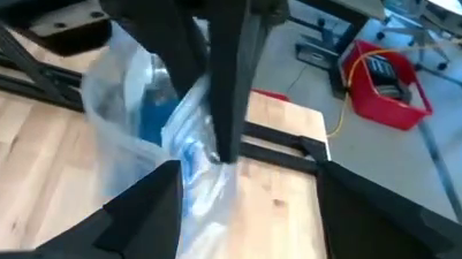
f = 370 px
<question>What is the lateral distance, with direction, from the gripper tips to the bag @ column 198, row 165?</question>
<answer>1.8 centimetres to the left, approximately.</answer>
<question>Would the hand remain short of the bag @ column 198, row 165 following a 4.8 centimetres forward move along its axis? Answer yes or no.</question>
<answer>No.</answer>
